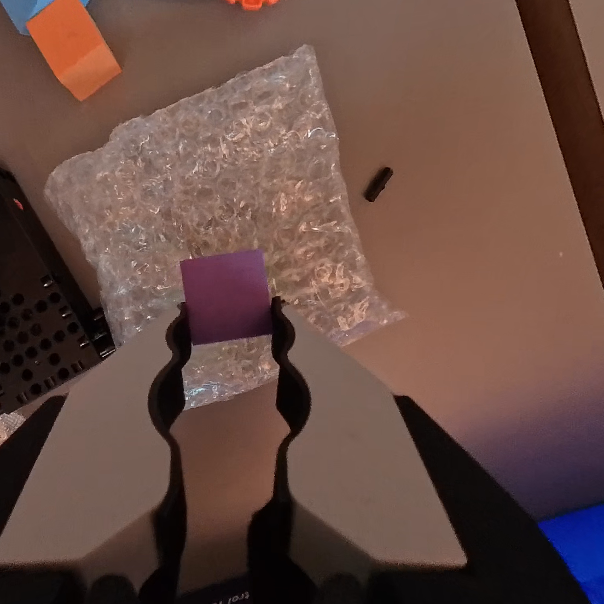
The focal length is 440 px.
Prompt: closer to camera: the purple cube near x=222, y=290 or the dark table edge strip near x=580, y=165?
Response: The purple cube is nearer.

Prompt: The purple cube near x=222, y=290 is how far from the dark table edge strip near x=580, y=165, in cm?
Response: My estimate is 18.9cm.

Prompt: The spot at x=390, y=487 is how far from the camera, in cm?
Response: I'd say 7.4cm.

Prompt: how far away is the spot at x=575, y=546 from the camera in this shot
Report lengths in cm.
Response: Somewhere near 20.8cm.

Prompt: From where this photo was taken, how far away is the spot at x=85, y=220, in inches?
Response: I'd estimate 7.0in.

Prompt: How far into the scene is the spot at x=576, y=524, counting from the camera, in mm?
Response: Its depth is about 225mm.

